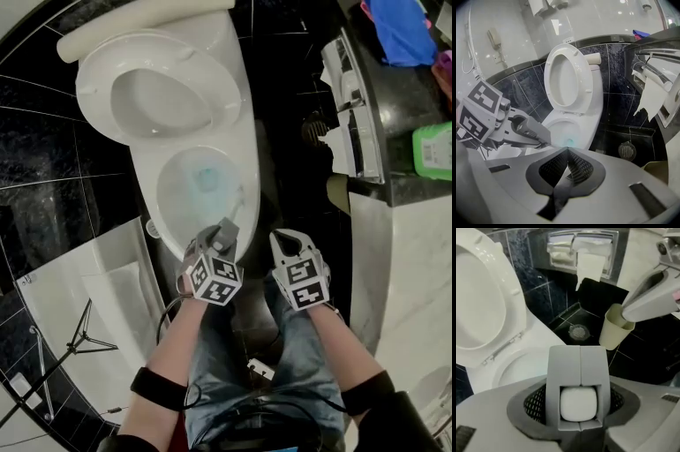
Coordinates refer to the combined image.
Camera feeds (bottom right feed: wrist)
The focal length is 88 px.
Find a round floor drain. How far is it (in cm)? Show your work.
Location: (577, 332)
Edge pixels: (568, 332), (589, 332)
Span in pixels = 589 − 568 = 21 px
Real span ≈ 20.4 cm
Depth = focal length × real span / span in pixels = 88 × 20.4 / 21 = 85.5 cm
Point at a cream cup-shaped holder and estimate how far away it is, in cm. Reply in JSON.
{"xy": [614, 329], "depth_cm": 52.9}
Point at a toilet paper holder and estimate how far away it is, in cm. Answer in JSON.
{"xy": [582, 247], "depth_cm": 24.7}
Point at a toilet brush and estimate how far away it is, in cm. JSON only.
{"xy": [579, 404], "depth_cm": 6.5}
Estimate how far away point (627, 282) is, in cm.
25.2
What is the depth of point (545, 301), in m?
0.74
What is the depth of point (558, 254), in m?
0.30
